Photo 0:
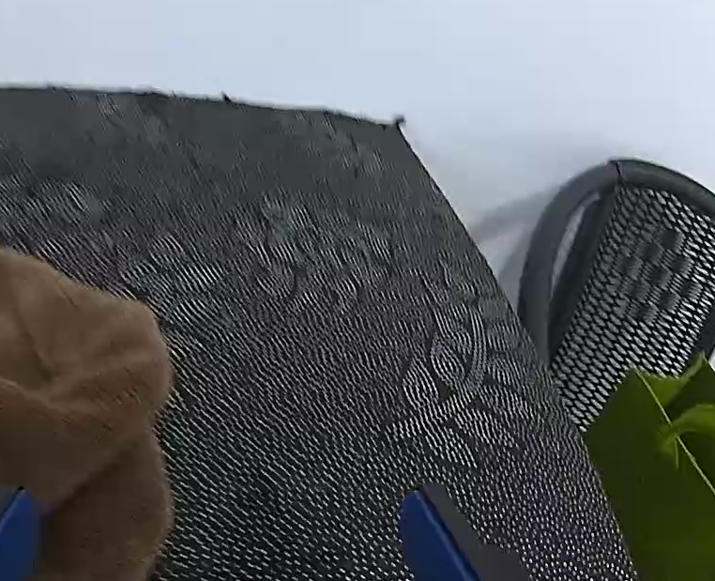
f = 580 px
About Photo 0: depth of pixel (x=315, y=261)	30.4 cm
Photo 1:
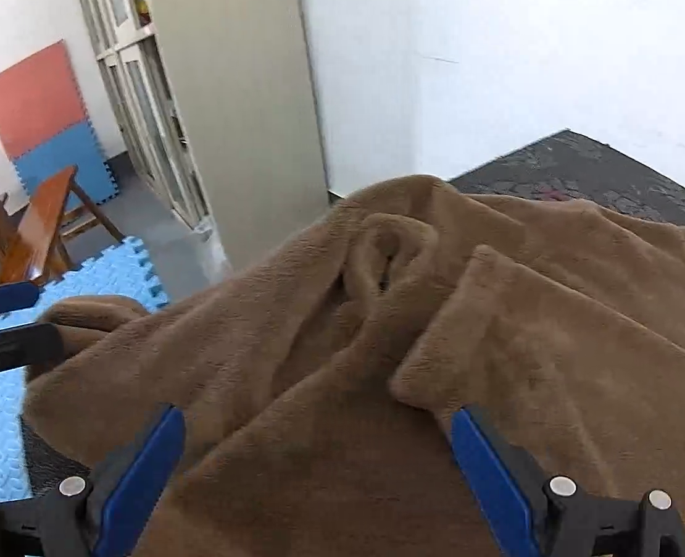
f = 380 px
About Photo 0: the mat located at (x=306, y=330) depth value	25.7 cm
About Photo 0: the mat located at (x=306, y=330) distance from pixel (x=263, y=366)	3.3 cm
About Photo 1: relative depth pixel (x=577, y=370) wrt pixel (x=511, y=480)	9.8 cm
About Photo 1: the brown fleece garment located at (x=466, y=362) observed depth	16.8 cm
